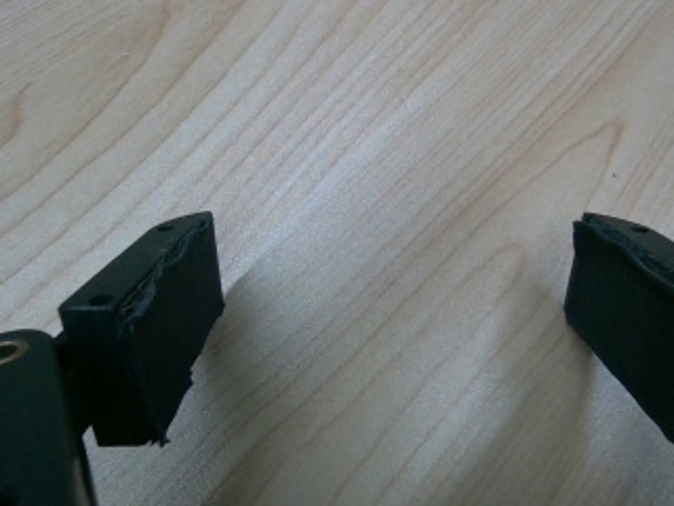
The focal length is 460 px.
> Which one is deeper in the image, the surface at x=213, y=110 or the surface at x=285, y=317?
the surface at x=213, y=110
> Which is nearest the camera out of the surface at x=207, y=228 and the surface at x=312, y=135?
the surface at x=207, y=228
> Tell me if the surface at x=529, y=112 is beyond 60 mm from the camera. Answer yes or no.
yes
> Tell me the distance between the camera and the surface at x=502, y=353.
~96 mm
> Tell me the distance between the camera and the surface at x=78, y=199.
~117 mm
